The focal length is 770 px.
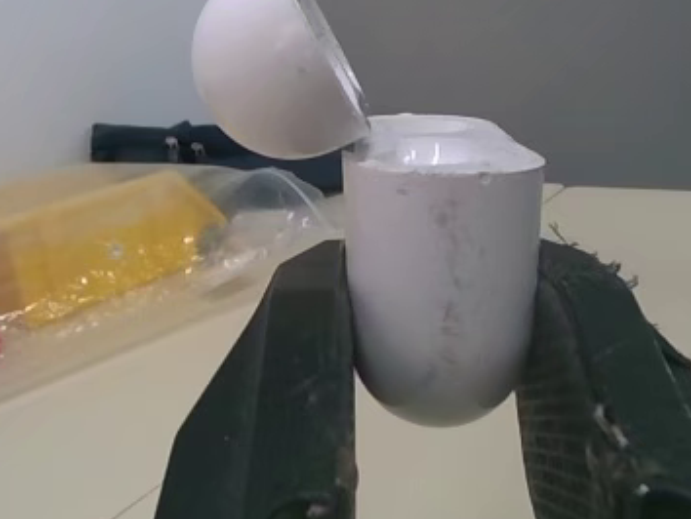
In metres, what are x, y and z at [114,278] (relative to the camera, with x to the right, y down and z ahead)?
(-0.151, 0.011, 0.505)

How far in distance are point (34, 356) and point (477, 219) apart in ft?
1.410

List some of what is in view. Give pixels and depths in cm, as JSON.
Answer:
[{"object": "case", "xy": [444, 258], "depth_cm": 7.5}]

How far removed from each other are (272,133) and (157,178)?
0.504 meters

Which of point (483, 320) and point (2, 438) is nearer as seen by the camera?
point (483, 320)

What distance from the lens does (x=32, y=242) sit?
491mm

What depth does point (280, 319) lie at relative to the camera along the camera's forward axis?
7.7cm

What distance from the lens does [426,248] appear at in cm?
7.5

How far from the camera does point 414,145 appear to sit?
0.251 ft

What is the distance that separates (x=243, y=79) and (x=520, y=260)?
0.034 meters

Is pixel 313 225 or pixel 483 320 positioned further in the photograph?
pixel 313 225

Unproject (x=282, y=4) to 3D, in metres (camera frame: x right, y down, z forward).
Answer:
(-0.006, -0.026, 0.075)

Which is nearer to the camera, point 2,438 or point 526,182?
point 526,182

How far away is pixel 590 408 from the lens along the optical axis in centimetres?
6.5

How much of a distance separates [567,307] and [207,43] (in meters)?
0.046

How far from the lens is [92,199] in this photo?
1.726 ft

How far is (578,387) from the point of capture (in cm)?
6.8

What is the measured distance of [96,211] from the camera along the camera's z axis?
1.701 ft
